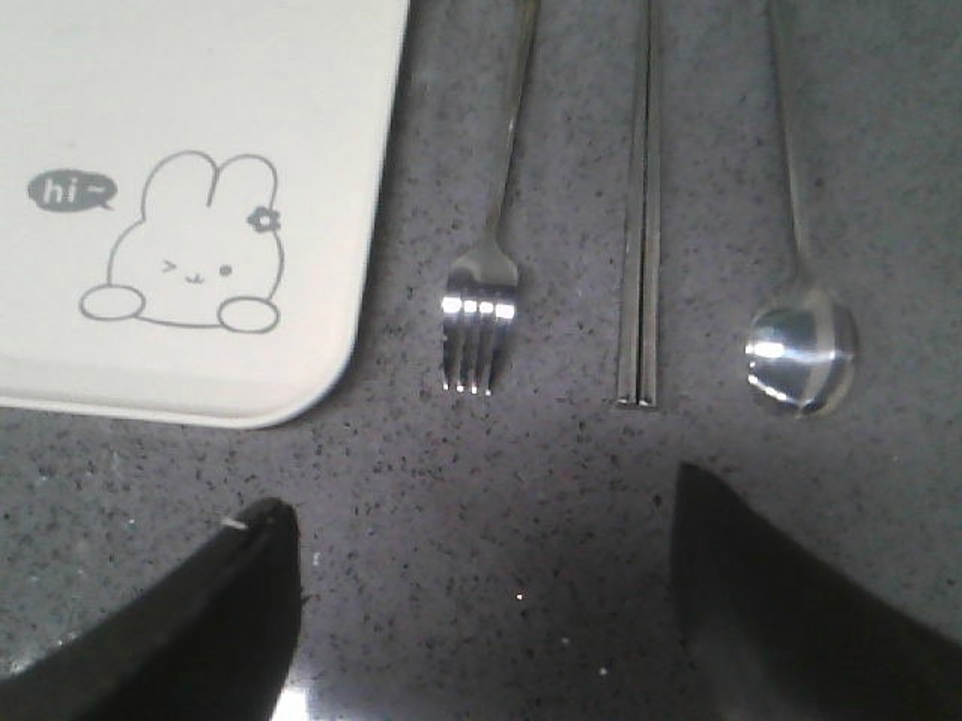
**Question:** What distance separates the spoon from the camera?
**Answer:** ~25.4 cm

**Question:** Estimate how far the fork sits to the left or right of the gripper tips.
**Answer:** left by 0.3 cm

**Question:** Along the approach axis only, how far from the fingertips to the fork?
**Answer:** ~14.6 cm

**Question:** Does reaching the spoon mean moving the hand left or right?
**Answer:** right

